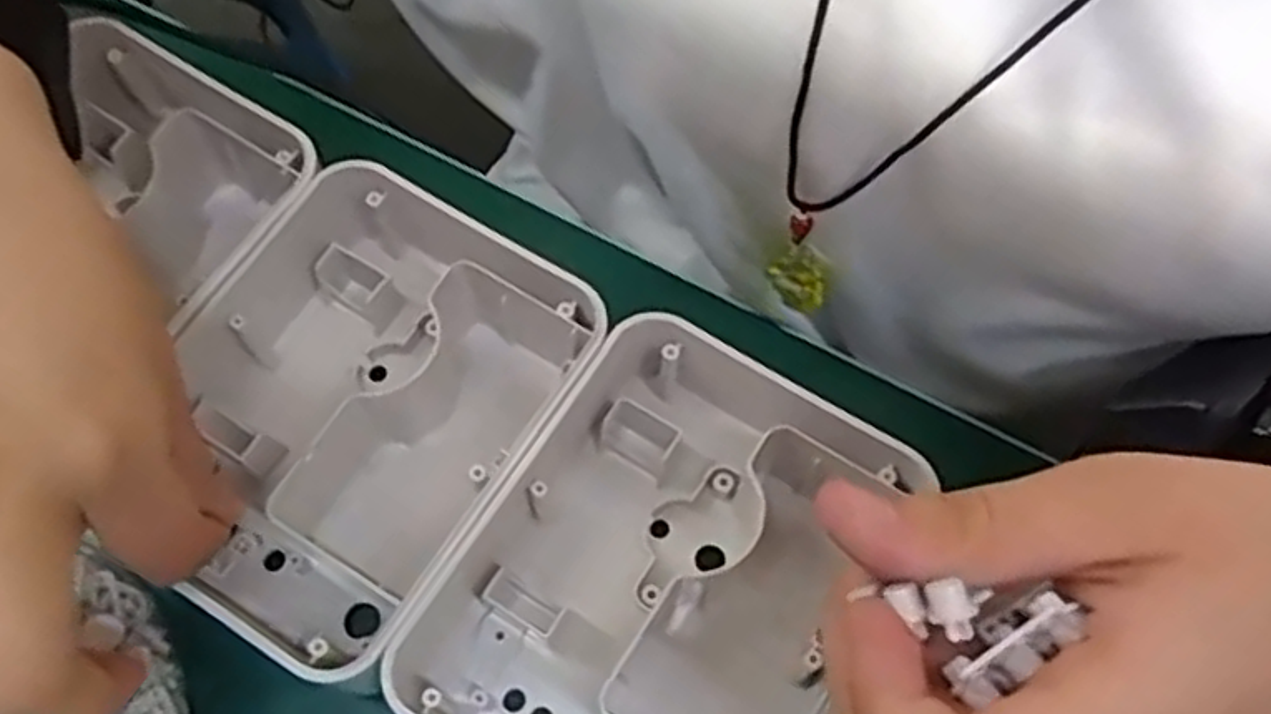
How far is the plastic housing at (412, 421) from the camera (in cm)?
28.9
